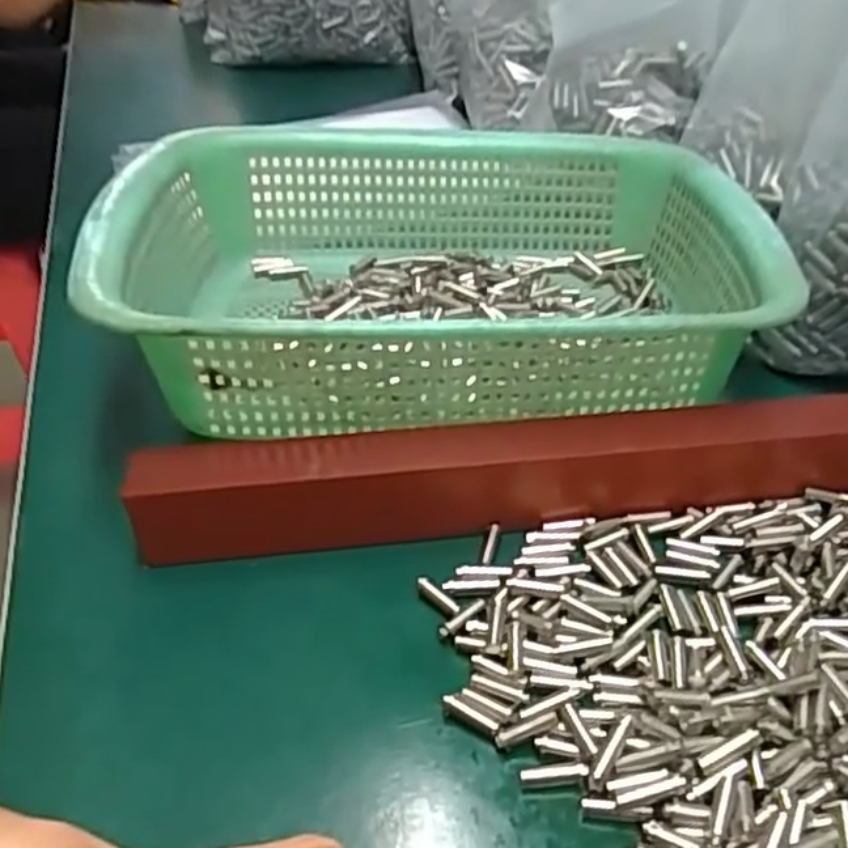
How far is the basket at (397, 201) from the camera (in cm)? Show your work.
Edges: (69, 281), (805, 281)
Actual size ≈ 36.1 cm
Size in the image = 805 - 69 = 736 px
Focal length ≈ 840 px
Distance from the camera = focal length * actual size / size in the image = 840 * 36.1 / 736 = 41.2 cm
